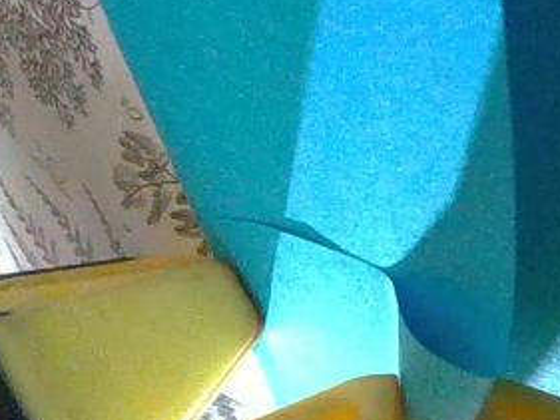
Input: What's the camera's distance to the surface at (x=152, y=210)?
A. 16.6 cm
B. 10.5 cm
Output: A.
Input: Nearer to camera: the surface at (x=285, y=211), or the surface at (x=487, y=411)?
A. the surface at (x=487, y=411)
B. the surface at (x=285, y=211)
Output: A.
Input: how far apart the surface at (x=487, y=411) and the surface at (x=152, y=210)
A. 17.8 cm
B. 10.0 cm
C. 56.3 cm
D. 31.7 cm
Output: B.
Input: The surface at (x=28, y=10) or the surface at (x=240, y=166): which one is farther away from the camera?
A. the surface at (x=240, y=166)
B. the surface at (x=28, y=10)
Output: B.
